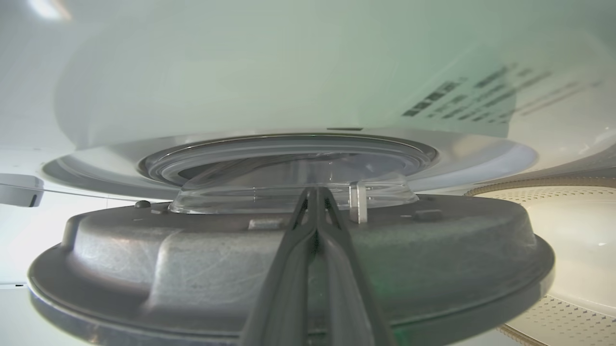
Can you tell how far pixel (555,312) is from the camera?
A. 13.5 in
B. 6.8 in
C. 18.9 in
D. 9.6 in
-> A
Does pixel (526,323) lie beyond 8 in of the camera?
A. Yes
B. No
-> A
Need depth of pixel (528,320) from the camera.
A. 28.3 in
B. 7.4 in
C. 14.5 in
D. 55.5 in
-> C
